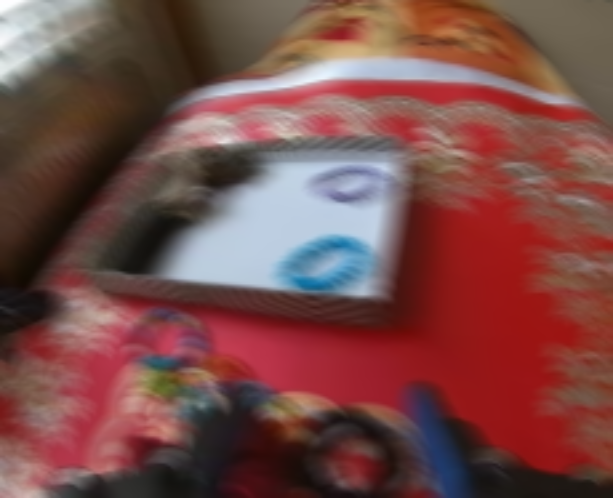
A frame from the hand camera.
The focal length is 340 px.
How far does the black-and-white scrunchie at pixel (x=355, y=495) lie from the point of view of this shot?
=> Roughly 6 inches from the viewpoint.
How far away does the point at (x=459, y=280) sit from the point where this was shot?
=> About 10 inches.
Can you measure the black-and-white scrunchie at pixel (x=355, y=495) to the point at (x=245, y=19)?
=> They're about 38 inches apart.
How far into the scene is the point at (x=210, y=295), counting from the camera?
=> Maybe 10 inches.
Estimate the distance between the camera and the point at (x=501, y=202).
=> About 12 inches.
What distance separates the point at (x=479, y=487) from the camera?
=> Estimated at 2 inches.
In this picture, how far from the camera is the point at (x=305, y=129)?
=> Around 18 inches.
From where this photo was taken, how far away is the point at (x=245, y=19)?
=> I'd estimate 29 inches.
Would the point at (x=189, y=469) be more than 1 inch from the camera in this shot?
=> yes
